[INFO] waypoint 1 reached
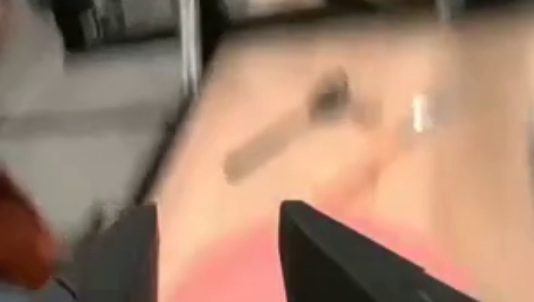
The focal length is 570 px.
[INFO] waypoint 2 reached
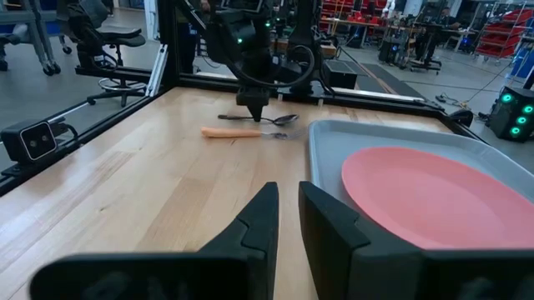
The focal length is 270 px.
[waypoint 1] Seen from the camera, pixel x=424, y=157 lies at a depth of 54.9cm.
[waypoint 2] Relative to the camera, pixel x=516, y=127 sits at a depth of 295.1cm.
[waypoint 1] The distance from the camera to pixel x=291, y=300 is 10.2cm.
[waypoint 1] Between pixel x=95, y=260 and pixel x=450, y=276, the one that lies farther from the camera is pixel x=450, y=276.
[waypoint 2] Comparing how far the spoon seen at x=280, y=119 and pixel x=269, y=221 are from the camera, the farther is the spoon seen at x=280, y=119.
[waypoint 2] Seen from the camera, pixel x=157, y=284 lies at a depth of 3.4cm.
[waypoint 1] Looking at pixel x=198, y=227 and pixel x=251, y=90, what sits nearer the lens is pixel x=198, y=227.
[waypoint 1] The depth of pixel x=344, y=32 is 74.7cm.
